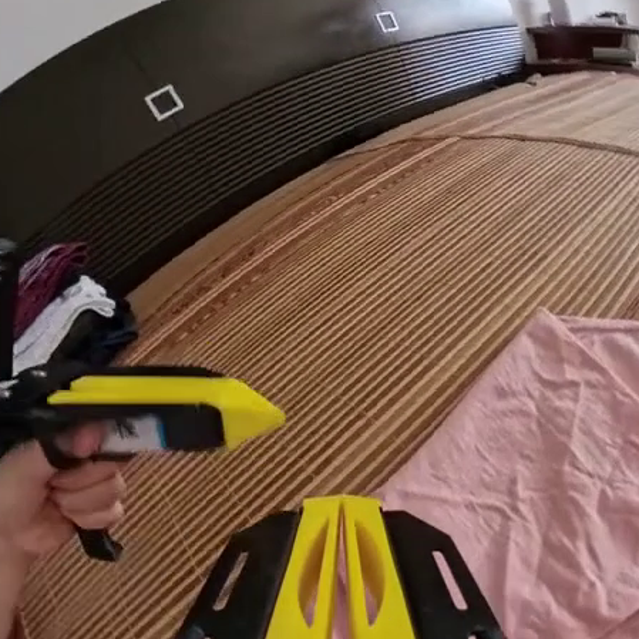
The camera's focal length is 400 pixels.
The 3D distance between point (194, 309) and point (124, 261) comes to 528 millimetres.
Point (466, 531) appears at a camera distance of 200 millimetres.
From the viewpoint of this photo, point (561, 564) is 163 millimetres away.
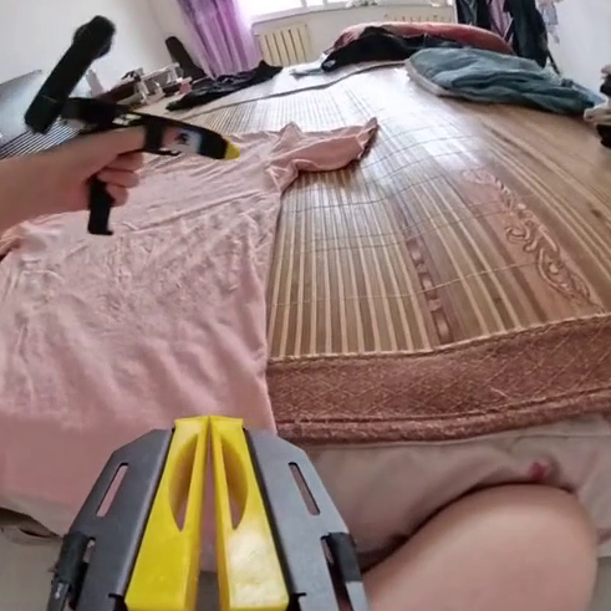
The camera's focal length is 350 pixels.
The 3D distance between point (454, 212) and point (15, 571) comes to 1293 millimetres.
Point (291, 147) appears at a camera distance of 631 millimetres.
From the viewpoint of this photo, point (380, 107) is 710 millimetres away.
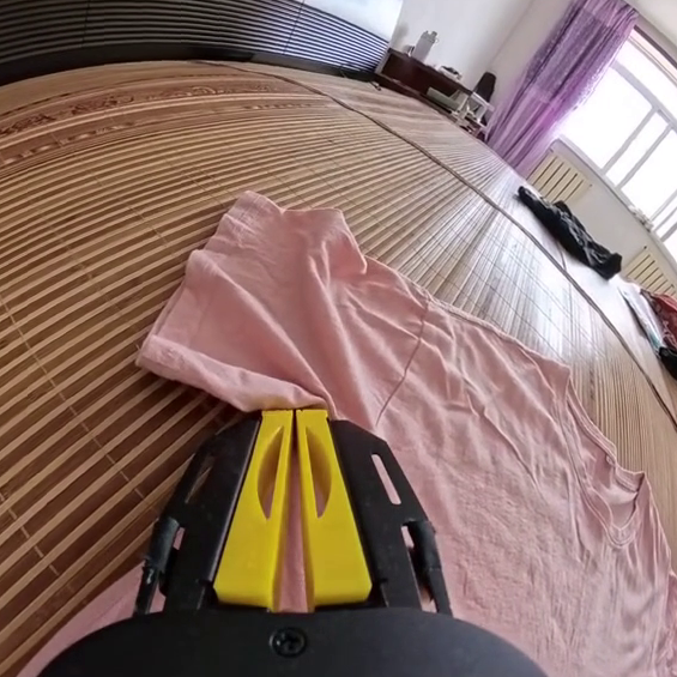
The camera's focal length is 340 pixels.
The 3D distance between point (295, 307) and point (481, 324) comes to 210 millimetres.
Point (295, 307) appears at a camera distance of 223 millimetres.
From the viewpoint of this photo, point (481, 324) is 337 millimetres away.
